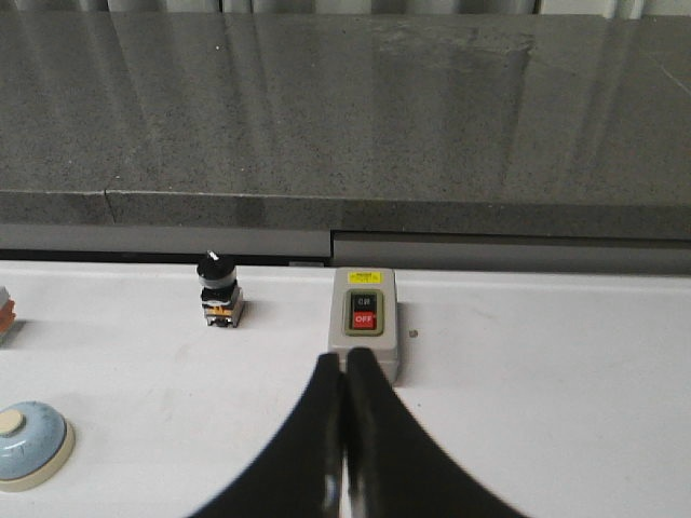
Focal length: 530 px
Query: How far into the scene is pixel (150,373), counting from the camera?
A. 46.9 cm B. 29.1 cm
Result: A. 46.9 cm
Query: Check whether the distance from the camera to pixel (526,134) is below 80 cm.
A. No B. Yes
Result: B. Yes
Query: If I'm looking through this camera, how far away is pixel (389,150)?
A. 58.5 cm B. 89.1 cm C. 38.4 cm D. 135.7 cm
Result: A. 58.5 cm
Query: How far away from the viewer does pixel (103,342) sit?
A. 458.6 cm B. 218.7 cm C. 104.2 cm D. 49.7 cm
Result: D. 49.7 cm
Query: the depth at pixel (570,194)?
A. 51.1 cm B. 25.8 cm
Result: A. 51.1 cm
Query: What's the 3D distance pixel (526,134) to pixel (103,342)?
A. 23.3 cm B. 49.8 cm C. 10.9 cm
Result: B. 49.8 cm
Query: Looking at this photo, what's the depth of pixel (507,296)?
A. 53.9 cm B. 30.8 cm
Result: A. 53.9 cm
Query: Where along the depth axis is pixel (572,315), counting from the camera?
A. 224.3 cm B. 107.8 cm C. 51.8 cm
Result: C. 51.8 cm
